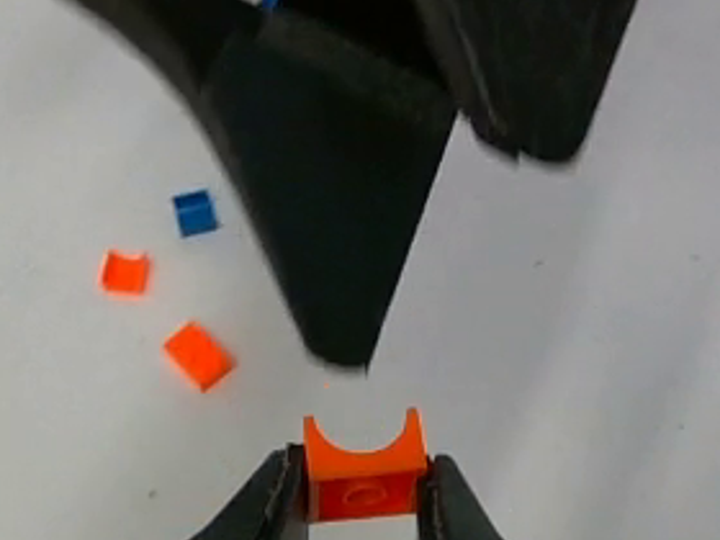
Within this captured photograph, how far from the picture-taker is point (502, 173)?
45.3cm

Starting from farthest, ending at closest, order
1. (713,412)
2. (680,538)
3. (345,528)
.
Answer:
(713,412) > (680,538) > (345,528)

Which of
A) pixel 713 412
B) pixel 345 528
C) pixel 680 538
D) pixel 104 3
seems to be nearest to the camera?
pixel 345 528

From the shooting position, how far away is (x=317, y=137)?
0.223 m

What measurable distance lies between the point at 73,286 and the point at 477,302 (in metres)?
0.168

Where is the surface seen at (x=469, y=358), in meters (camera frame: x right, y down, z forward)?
(0.045, 0.037, 0.409)

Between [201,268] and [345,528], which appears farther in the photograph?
[201,268]

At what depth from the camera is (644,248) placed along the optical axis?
1.425 ft

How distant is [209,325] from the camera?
416mm

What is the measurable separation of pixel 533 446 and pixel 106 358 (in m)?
0.174

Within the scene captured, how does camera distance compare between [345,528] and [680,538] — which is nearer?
[345,528]

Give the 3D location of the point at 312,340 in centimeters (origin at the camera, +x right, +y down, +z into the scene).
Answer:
(-1.0, 1.5, 20.6)

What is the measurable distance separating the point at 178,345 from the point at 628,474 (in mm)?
185

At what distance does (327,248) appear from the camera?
0.214 m

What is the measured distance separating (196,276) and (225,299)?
16mm

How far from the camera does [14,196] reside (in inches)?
17.60

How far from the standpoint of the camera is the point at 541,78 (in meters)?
0.124

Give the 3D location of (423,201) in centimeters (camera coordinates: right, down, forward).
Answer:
(1.4, -1.5, 22.6)

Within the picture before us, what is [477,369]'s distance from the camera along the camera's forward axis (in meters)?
0.406

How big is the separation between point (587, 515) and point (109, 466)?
18.4 centimetres

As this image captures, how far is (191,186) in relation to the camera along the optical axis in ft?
1.474

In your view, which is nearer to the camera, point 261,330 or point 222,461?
point 222,461

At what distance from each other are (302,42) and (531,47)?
111 mm
